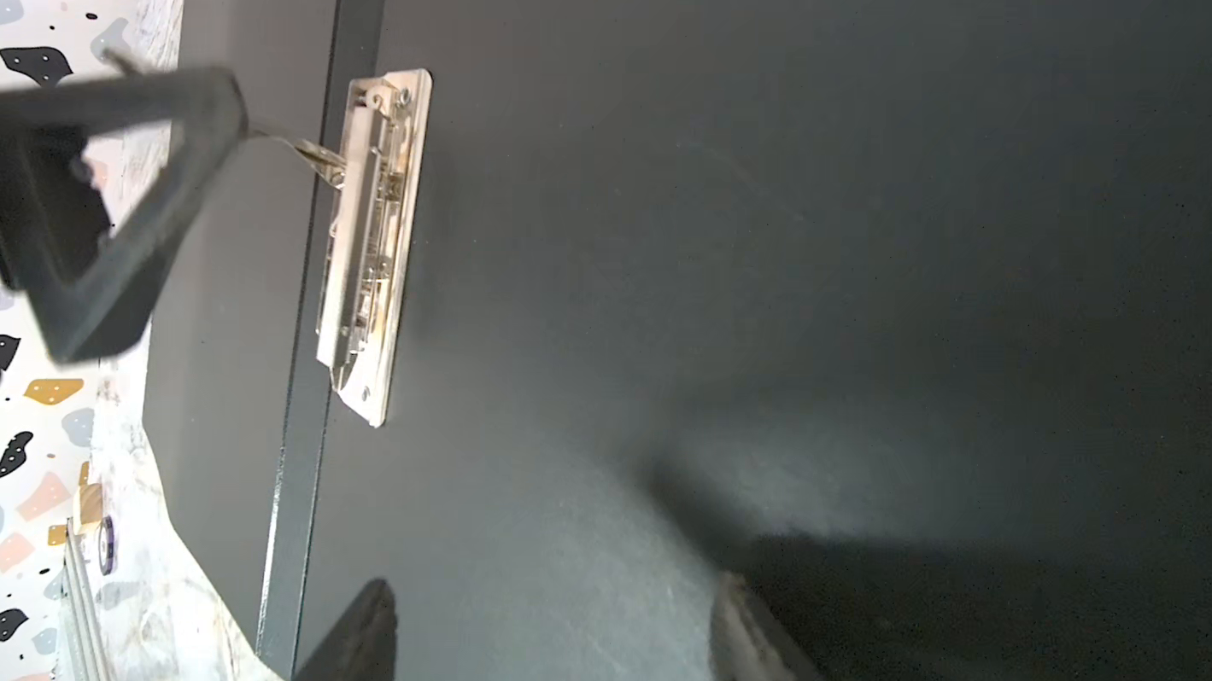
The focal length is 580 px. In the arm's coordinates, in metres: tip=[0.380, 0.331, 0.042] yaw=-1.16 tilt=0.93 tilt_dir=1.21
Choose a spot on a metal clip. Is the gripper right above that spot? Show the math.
Metal clip: pixel (371, 169)
Spot straight below the gripper: (629, 570)
Error right in the image ≈ -0.084 m
Error up in the image ≈ 0.091 m
Image right, in the arm's axes = (cos(yaw), sin(yaw)) = (cos(-1.16), sin(-1.16)) = (0.399, -0.917)
Image up, in the arm's axes = (-sin(yaw), cos(yaw)) = (0.917, 0.399)
Move = error right × image right + error up × image up = -0.084 × (0.399, -0.917) + 0.091 × (0.917, 0.399) = (0.050, 0.113) m
Goal = tip + move = (0.380, 0.331) + (0.050, 0.113) = (0.430, 0.444) m
Distance to move = √(0.050² + 0.113²) = 0.124 m
Lined up (within 0.02 m)? 0.124 ≥ 0.02, so no
